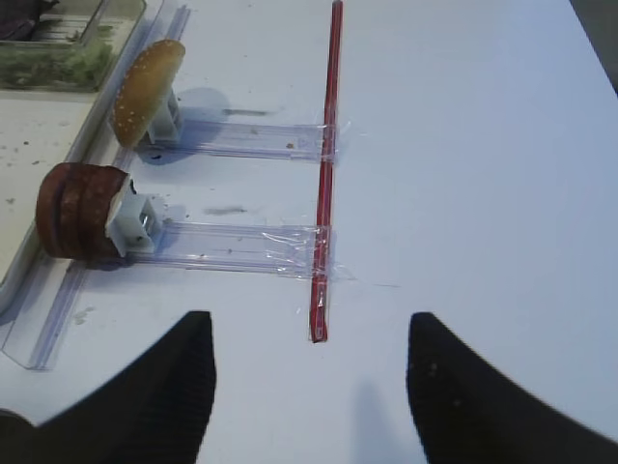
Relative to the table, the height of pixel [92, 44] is 3.9 centimeters.
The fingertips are 17.2 centimeters off the table.
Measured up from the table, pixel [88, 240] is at 4.0 centimeters.
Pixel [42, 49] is 4.4 centimeters above the table.
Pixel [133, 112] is 6.1 centimeters above the table.
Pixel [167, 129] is 1.8 centimeters above the table.
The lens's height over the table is 28.7 centimeters.
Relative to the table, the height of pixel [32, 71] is 2.2 centimeters.
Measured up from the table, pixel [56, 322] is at 0.0 centimeters.
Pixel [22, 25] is 3.4 centimeters above the table.
